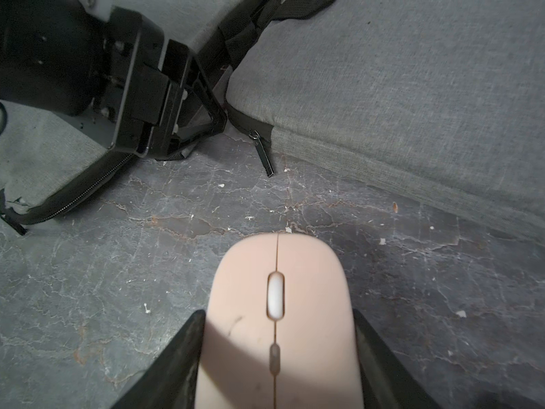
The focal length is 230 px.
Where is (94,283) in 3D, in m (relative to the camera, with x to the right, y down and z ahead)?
(-0.148, 0.061, 0.197)

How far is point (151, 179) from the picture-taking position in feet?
0.744

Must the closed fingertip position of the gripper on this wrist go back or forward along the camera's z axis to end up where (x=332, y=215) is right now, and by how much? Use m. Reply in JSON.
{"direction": "forward", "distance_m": 0.071}

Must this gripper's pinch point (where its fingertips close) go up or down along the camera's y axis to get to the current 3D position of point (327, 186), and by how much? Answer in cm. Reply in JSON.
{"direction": "up", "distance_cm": 6.2}

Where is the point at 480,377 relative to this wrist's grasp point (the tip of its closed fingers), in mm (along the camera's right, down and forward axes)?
(103, 34, 19)

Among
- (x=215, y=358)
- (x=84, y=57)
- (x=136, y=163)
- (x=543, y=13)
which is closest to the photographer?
(x=215, y=358)

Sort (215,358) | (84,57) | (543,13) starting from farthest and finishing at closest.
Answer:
(543,13) > (84,57) > (215,358)

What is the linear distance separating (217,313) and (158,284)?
0.125 metres

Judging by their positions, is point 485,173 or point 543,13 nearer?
point 485,173

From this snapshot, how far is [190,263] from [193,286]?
0.056 ft

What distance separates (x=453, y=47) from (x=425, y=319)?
16.9 centimetres

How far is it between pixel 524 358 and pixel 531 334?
0.012 m

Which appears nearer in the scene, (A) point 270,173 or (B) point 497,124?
(B) point 497,124

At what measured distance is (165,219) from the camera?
0.670ft

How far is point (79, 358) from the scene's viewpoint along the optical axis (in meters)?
0.174

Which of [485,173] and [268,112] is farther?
[268,112]

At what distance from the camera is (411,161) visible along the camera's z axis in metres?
0.142

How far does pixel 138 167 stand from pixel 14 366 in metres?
0.173

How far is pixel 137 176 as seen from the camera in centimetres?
23.3

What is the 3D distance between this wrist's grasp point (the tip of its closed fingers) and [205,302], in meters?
0.089

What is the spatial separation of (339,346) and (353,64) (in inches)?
7.09

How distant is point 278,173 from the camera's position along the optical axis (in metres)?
0.192

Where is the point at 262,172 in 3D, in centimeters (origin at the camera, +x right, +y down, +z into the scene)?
(-0.8, -2.6, 19.6)

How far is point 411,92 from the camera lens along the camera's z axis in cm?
15.0

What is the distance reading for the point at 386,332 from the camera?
13.2cm

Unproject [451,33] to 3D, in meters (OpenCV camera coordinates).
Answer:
(0.128, -0.114, 0.158)

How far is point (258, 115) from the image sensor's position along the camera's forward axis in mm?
191
